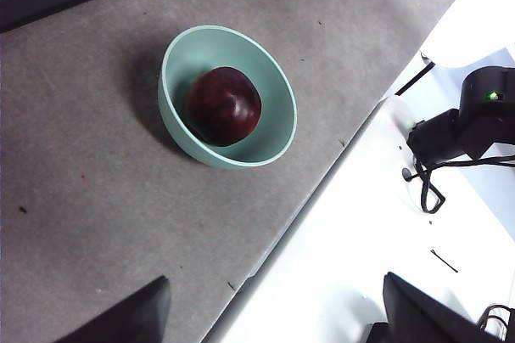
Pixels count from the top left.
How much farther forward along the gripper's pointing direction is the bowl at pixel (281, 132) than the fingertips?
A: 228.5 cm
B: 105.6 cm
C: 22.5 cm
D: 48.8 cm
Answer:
C
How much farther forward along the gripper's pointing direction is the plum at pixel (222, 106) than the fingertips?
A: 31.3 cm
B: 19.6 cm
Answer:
B
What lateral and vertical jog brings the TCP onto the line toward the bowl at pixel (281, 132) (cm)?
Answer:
Right by 0.2 cm and up by 0.3 cm.
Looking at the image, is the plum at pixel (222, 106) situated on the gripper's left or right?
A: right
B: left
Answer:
B
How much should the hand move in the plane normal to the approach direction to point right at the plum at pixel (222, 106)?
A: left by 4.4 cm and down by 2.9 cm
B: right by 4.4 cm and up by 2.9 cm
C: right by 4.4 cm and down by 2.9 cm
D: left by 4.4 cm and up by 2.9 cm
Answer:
D
